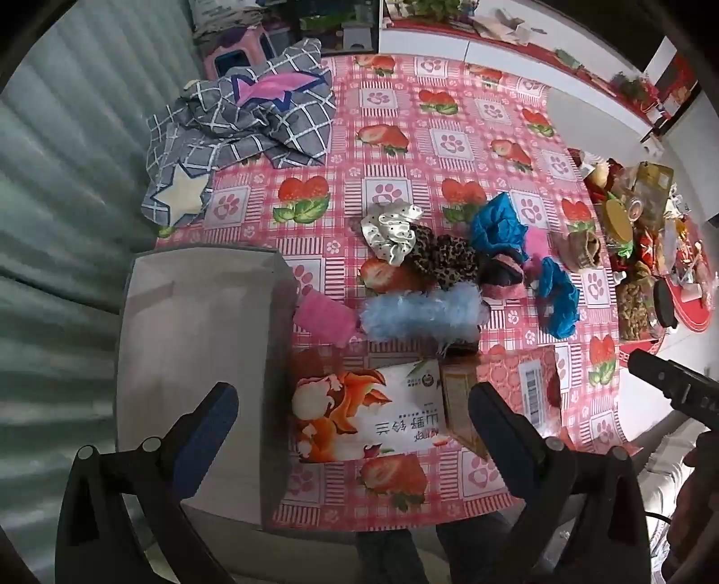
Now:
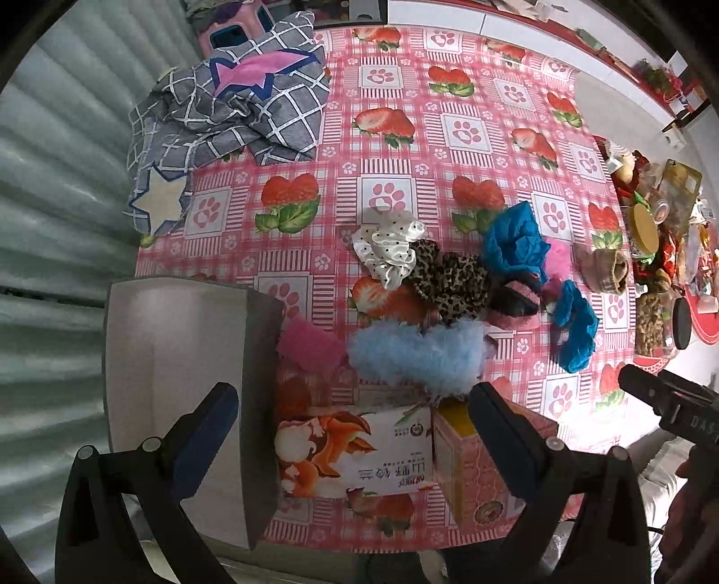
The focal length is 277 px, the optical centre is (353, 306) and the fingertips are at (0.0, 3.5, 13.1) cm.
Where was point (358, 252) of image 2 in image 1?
[366, 235]
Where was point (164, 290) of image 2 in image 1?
[189, 260]
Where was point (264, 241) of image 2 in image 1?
[280, 231]
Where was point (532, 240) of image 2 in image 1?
[511, 223]
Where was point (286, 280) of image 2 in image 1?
[301, 262]
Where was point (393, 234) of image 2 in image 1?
[397, 215]
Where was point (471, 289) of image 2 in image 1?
[463, 262]
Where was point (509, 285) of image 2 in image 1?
[495, 258]
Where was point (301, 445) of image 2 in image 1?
[319, 402]
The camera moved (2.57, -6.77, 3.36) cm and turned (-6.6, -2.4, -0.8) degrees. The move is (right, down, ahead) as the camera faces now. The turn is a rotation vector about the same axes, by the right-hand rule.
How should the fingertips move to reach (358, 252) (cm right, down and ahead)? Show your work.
Same point in image 1: (366, 235)
Lens distortion: small
Without the rotation = (366, 235) rotated by (6.6, 2.4, 0.8) degrees = (380, 200)
Shift in y = 200 - 252 = -52 px
Pixels from centre = 200 - 306 = -106 px
Depth = (focal length * move down - pixels from centre * move ahead) / shift = (277 * (-6.77) - (-106) * 3.36) / (-52) = (-1875.29 - (-356.16)) / (-52) = -1519.13 / (-52) = 29.2 cm
Right of the camera = (x - centre x) * depth / focal length = (358 - 353) * 29.2 / 277 = 0.5 cm
Down from the camera = (y - centre y) * depth / focal length = (252 - 306) * 29.2 / 277 = -5.7 cm
From the fingertips = (right, down, depth) - fingertips = (0.5, -5.7, 29.2) - (0.0, 3.5, 13.1) = (0.5, -9.2, 16.1) cm
If I closed now, would that point be between the fingertips? no
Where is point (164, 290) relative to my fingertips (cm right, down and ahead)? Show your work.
Same point in image 1: (189, 260)
Lens distortion: too large to triangulate
Depth ~ 22.4 cm
Right of the camera ~ -18.3 cm
Down from the camera ~ -1.5 cm
From the fingertips = (right, down, depth) - fingertips = (-18.3, -1.5, 22.4) - (0.0, 3.5, 13.1) = (-18.3, -5.0, 9.3) cm
If I closed now, would that point be between the fingertips? no
